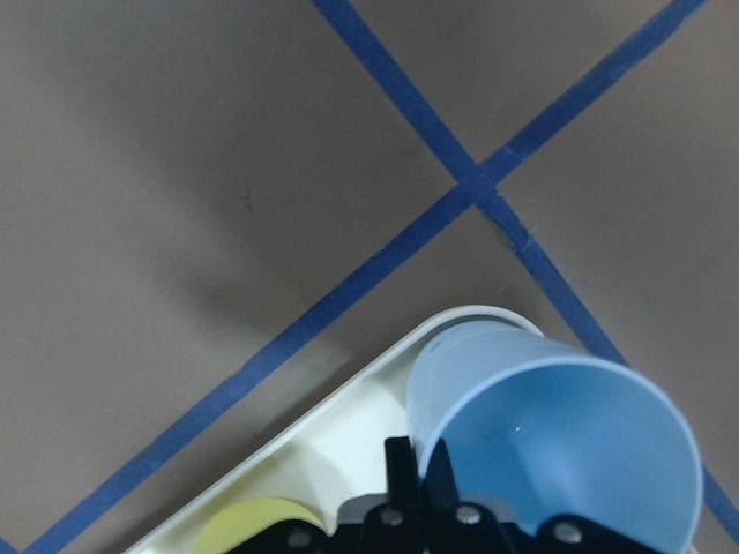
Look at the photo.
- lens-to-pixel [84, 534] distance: 21.7 cm
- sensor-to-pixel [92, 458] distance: 21.1 cm
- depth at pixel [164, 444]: 21.3 cm
